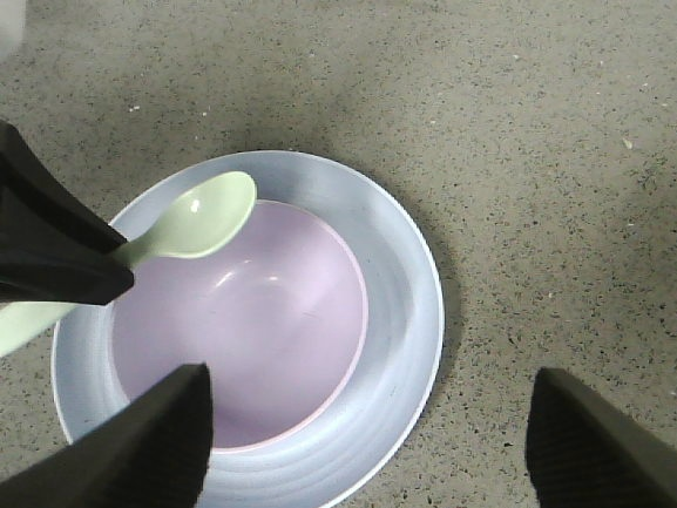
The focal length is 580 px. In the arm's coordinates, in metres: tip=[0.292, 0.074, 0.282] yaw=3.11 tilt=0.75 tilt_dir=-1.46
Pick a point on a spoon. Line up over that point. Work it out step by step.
Spoon: at (207, 216)
Where the gripper would land: (415, 457)
Gap right in the image: about -0.086 m
Gap up in the image: about 0.094 m
Image right, in the arm's axes = (cos(yaw), sin(yaw)) = (cos(3.11), sin(3.11)) = (-1.000, 0.032)
Image up, in the arm's axes = (-sin(yaw), cos(yaw)) = (-0.032, -1.000)
Move = gap right * image right + gap up * image up = -0.086 * (-1.000, 0.032) + 0.094 * (-0.032, -1.000) = (0.083, -0.097) m
Goal = tip + move = (0.292, 0.074) + (0.083, -0.097) = (0.375, -0.023) m
Length of the move = sqrt(0.083^2 + (-0.097)^2) = 0.128 m
Lined up before moving (within 0.02 m)? 0.128 >= 0.02, so no
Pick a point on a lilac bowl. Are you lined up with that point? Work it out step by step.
Lilac bowl: at (270, 310)
Where the gripper would land: (415, 457)
Gap right in the image: about -0.087 m
Gap up in the image: about 0.083 m
Image right, in the arm's axes = (cos(yaw), sin(yaw)) = (cos(3.11), sin(3.11)) = (-1.000, 0.032)
Image up, in the arm's axes = (-sin(yaw), cos(yaw)) = (-0.032, -1.000)
Move = gap right * image right + gap up * image up = -0.087 * (-1.000, 0.032) + 0.083 * (-0.032, -1.000) = (0.084, -0.086) m
Goal = tip + move = (0.292, 0.074) + (0.084, -0.086) = (0.376, -0.012) m
Length of the move = sqrt(0.084^2 + (-0.086)^2) = 0.120 m
Lined up (within 0.02 m)? 0.120 >= 0.02, so no
